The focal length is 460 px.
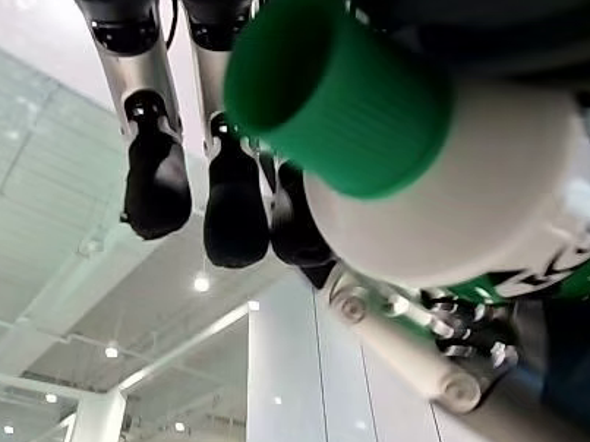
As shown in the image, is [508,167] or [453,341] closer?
[508,167]

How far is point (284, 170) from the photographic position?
13.3 centimetres

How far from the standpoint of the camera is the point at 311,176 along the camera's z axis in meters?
0.084

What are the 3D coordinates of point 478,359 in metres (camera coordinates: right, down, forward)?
(0.060, 0.045, 0.155)

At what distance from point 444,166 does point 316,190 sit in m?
0.025

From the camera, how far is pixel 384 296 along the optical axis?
0.505 ft

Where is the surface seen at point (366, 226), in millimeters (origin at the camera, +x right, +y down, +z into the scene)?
(13, 1, 82)

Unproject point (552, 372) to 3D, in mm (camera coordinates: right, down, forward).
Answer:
(84, 50, 156)

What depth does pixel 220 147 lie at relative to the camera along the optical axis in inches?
5.74

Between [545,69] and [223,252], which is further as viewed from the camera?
[223,252]

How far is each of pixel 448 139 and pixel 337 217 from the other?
0.081 feet

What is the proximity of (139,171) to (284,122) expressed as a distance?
0.082 meters

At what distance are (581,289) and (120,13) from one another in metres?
0.155

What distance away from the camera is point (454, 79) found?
6.9 centimetres

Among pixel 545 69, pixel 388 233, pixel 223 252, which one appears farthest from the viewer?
pixel 223 252

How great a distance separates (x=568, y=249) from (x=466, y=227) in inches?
1.28

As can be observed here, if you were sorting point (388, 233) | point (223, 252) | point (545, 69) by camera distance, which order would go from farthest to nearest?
point (223, 252) > point (388, 233) > point (545, 69)

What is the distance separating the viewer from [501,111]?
0.231 ft

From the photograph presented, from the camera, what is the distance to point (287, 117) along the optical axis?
59mm

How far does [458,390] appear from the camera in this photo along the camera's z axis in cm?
14.7

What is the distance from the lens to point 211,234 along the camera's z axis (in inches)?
5.14

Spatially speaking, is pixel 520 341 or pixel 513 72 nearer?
pixel 513 72
